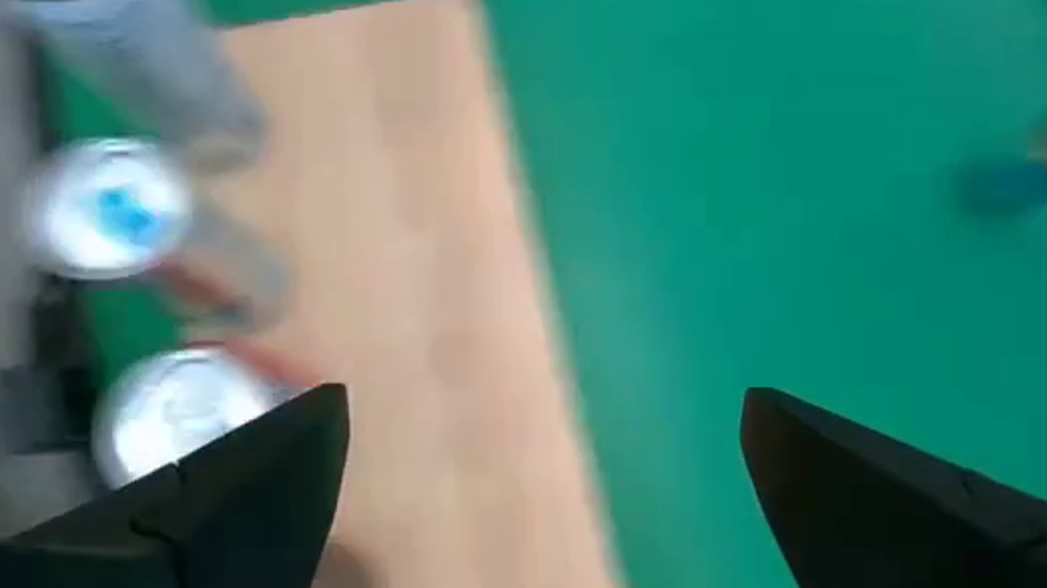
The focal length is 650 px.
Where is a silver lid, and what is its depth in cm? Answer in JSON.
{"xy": [109, 201], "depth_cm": 23.0}
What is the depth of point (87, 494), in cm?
37.5
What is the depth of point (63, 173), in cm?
22.9
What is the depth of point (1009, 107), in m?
0.452
